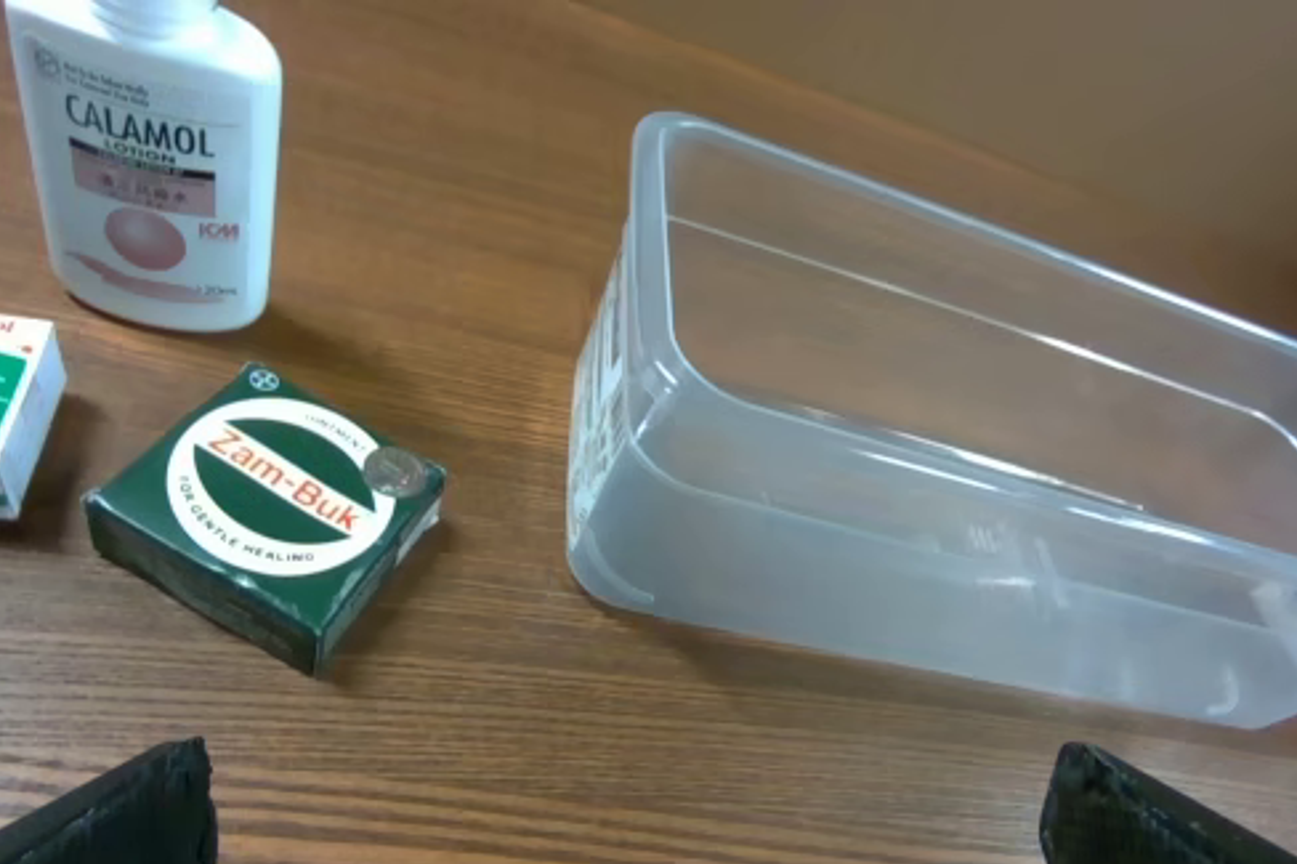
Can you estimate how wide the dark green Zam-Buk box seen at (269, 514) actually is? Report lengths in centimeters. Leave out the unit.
6.5
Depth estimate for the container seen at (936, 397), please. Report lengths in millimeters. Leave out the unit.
363
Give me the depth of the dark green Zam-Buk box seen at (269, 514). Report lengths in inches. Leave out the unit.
8.5
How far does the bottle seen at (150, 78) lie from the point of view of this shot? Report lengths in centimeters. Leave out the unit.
20.8
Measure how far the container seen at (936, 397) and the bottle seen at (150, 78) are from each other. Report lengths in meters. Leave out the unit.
0.297
